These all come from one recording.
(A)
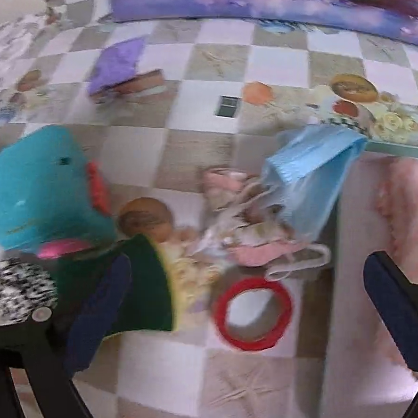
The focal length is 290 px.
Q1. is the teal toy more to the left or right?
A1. Left

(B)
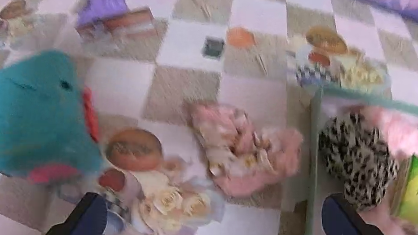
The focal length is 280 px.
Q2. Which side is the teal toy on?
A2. Left

